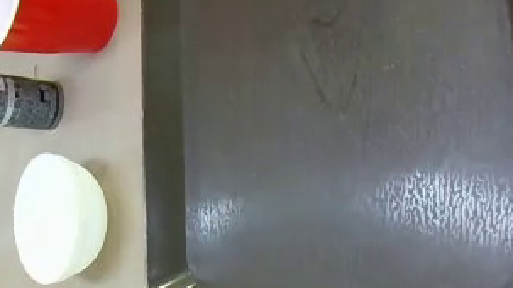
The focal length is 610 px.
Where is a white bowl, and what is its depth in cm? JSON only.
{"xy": [60, 209], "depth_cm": 52.2}
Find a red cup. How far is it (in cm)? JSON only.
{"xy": [33, 5], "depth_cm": 45.9}
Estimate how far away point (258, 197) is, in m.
0.400
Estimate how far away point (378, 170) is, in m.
0.331
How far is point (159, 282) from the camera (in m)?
0.450
